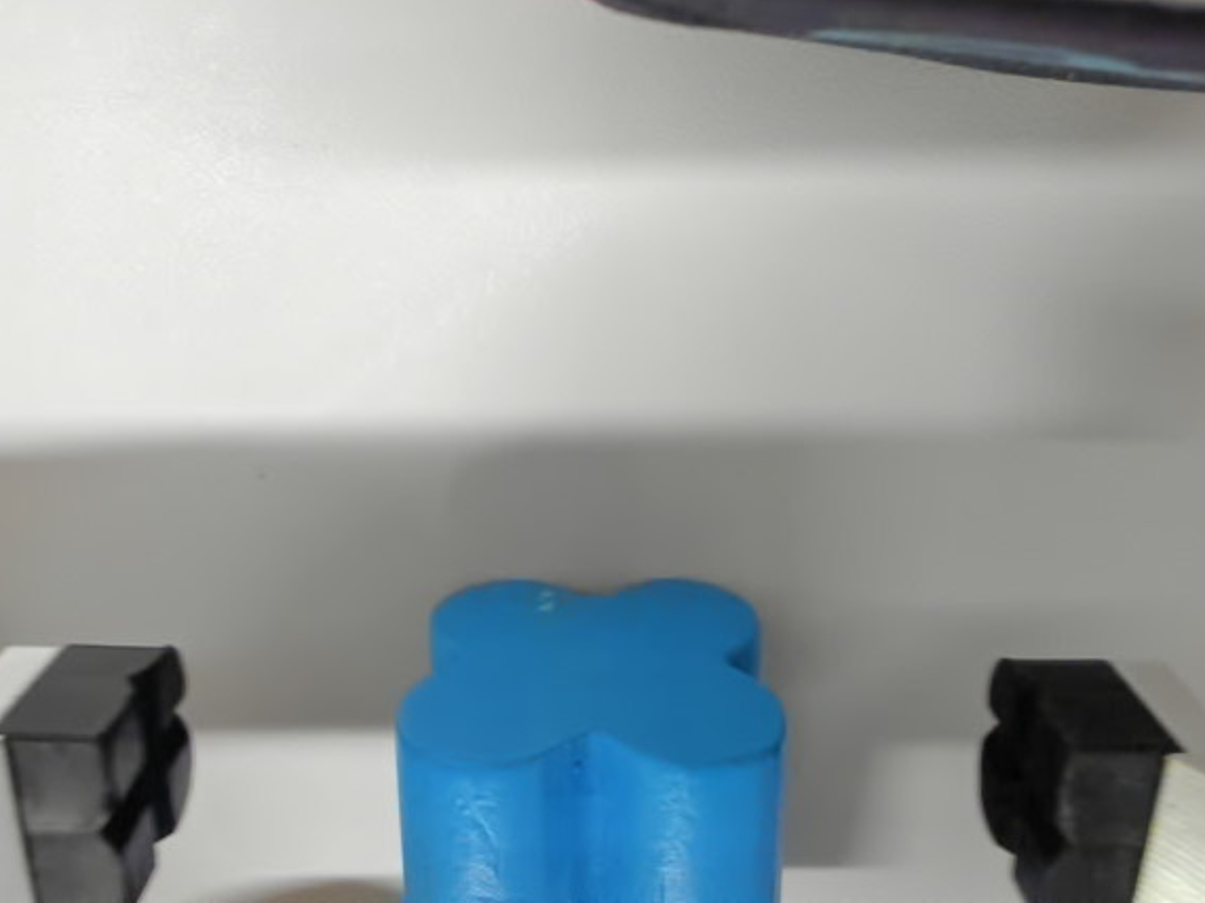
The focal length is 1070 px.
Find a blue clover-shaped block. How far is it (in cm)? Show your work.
Pixel: (591, 739)
Edge pixels: (399, 741), (781, 741)
Size in pixels = 781 - 399 = 382 px
Actual size ≈ 3.4 cm
Depth = focal length × actual size / size in pixels = 1070 × 3.4 / 382 = 9.5 cm
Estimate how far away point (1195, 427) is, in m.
0.12
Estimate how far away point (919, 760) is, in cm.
13.3
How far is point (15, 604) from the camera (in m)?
0.13
